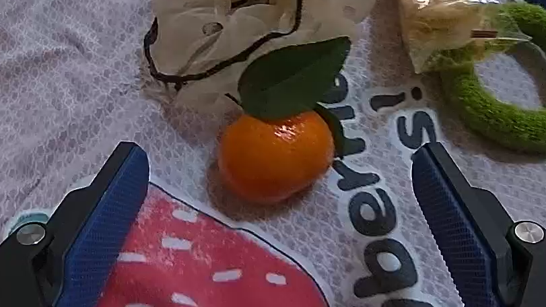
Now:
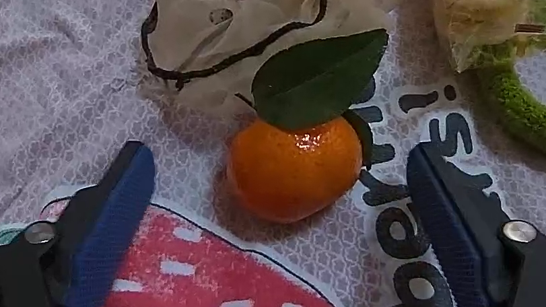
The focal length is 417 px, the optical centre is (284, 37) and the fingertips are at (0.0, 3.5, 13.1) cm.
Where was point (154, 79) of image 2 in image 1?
[156, 83]
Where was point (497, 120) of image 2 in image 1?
[458, 117]
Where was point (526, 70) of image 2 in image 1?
[487, 72]
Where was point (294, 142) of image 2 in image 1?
[273, 132]
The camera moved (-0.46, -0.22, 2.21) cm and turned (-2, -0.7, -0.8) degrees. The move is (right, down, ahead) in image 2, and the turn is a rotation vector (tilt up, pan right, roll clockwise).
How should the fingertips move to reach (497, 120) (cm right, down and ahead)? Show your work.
In image 1: (458, 117)
Lens distortion: too large to triangulate
Estimated depth ≈ 13.7 cm
Right of the camera ≈ 7.8 cm
Down from the camera ≈ 3.1 cm
Offset = (right, down, depth) - fingertips = (7.8, 3.1, 13.7) - (0.0, 3.5, 13.1) = (7.8, -0.4, 0.6) cm
Between the fingers? no
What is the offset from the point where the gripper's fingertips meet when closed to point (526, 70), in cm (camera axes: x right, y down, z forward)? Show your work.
In image 1: (487, 72)
Lens distortion: too large to triangulate
Estimated depth ≈ 15.0 cm
Right of the camera ≈ 9.9 cm
Down from the camera ≈ 1.3 cm
Offset = (right, down, depth) - fingertips = (9.9, 1.3, 15.0) - (0.0, 3.5, 13.1) = (9.9, -2.2, 1.9) cm
Between the fingers? no
